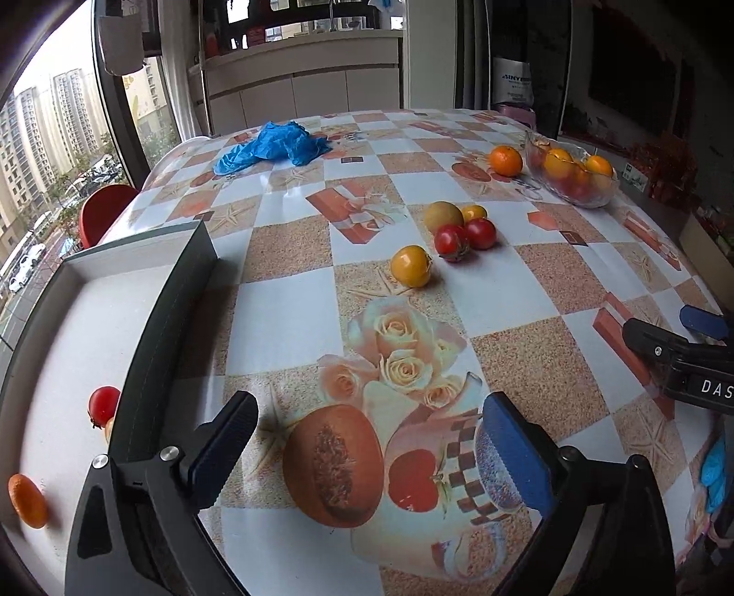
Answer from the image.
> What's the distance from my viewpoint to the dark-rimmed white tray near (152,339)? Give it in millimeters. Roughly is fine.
The depth is 110 mm.
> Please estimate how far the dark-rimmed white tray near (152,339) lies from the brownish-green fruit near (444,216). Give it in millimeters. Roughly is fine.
About 187 mm.
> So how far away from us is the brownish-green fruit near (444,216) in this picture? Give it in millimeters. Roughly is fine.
174 mm from the camera.
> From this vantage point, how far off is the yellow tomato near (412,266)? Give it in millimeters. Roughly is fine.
Roughly 147 mm.
